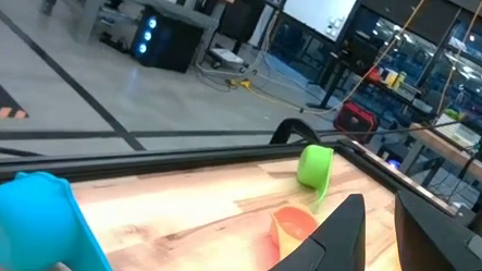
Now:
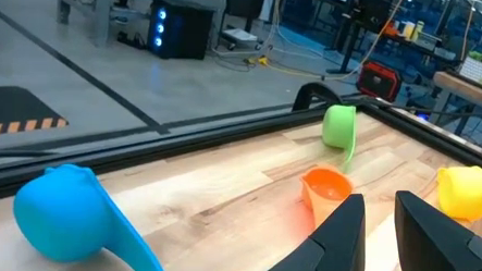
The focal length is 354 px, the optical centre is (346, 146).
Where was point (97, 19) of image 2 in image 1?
[83, 15]
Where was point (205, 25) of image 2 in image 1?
[193, 40]
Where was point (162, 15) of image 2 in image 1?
[152, 24]
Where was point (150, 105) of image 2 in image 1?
[122, 110]
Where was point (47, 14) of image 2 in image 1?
[30, 2]
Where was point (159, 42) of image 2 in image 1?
[143, 49]
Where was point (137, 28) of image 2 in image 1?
[123, 32]
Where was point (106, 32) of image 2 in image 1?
[89, 30]
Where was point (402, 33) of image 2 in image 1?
[384, 80]
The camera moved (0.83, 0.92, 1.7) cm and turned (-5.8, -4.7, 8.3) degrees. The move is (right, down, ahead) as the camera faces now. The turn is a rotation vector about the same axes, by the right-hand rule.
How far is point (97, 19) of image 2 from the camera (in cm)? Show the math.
Same point in image 1: (83, 15)
Lens distortion: small
Without the rotation = (83, 15) rotated by (5.8, 4.7, -8.3) degrees = (99, 19)
Shift in x = 99 − 97 = 2 px, too small to triangulate
Depth ≈ 299.5 cm
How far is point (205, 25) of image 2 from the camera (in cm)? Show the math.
Same point in image 1: (193, 40)
Lens distortion: small
Without the rotation = (193, 40) rotated by (5.8, 4.7, -8.3) degrees = (206, 26)
Shift in x = 206 − 205 = 1 px, too small to triangulate
Depth ≈ 336.8 cm
